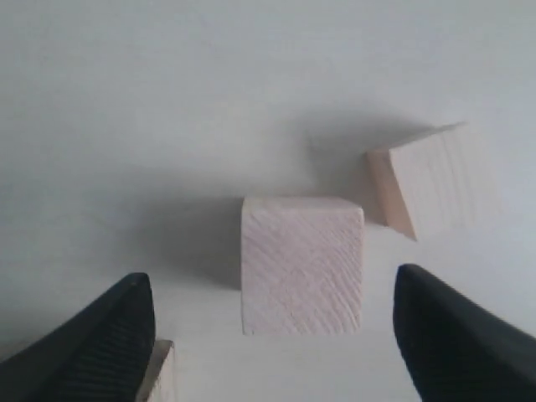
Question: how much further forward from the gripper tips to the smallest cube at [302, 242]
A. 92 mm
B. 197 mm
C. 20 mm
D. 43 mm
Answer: D

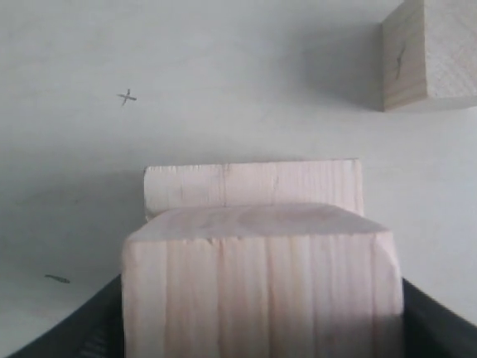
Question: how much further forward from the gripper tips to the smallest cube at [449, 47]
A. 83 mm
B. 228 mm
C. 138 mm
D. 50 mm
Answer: A

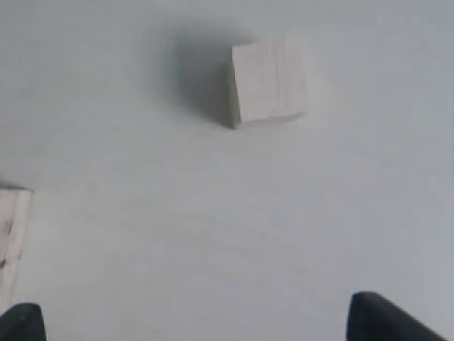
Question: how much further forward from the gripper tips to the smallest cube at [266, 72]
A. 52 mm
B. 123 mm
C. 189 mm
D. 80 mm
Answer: C

